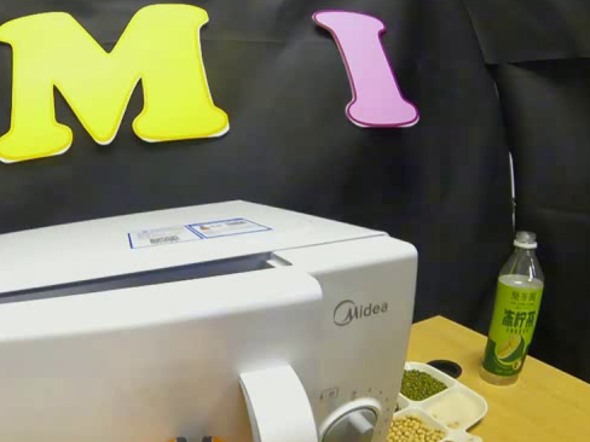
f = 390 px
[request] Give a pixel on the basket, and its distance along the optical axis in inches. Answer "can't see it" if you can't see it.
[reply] can't see it
[request] Determine whether pixel (x=385, y=67) or pixel (x=32, y=161) is closer to the camera. Reply in plain English.
[reply] That's pixel (x=32, y=161).
[request] What's the depth of the round knob in this frame? [inches] Reply in plain English. Answer "can't see it" if you can't see it.
[reply] Somewhere near 6.9 inches.
[request] Relative to the camera, is pixel (x=323, y=145) farther off than the green-labelled bottle? Answer "can't see it" if you can't see it.
[reply] Yes.
[request] Where along the depth axis is pixel (x=358, y=288), counting from the camera? [inches] Reply in plain English.
[reply] 6.5 inches.
[request] Where in the image do you see the door handle, and how far from the camera (in inches)? Answer "can't see it" if you can't see it.
[reply] (x=278, y=426), 4.7 inches
[request] Estimate the distance from the camera to the white microwave near (x=64, y=381). [inches] Reply in plain English. Answer "can't see it" if you can't see it.
[reply] 4.0 inches from the camera.
